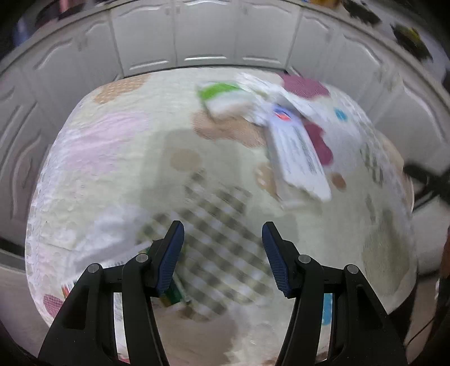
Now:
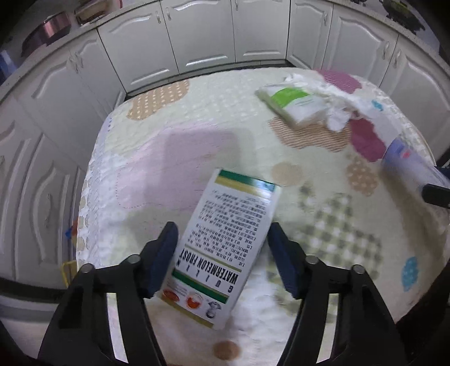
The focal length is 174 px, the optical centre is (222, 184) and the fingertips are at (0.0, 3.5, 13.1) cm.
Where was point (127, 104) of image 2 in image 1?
[99, 89]
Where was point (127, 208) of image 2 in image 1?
[69, 170]
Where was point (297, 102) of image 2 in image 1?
[220, 96]
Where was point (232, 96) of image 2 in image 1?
[176, 90]
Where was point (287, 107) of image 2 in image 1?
[209, 99]
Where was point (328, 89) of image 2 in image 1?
[271, 88]
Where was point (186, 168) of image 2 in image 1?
[113, 145]
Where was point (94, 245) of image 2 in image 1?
[42, 195]
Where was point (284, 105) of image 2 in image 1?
[207, 97]
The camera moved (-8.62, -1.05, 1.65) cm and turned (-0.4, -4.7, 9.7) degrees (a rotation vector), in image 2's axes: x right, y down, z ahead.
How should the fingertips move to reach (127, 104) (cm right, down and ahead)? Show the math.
In image 1: (99, 89)
Lens distortion: too large to triangulate
Depth by eye ~ 23.2 cm
Right of the camera ~ -15.7 cm
Down from the camera ~ -13.2 cm
From the fingertips = (right, down, depth) - fingertips = (-15.7, -13.2, 23.2) - (0.0, 3.5, 13.1) = (-15.7, -16.7, 10.1) cm
Would closing now pinch that exact spot? no
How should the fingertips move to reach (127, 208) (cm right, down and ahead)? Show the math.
In image 1: (69, 170)
Lens distortion: too large to triangulate
Depth by eye ~ 15.2 cm
Right of the camera ~ -9.4 cm
Down from the camera ~ 2.4 cm
From the fingertips = (right, down, depth) - fingertips = (-9.4, 2.4, 15.2) - (0.0, 3.5, 13.1) = (-9.4, -1.1, 2.1) cm
Would closing now pinch that exact spot? no
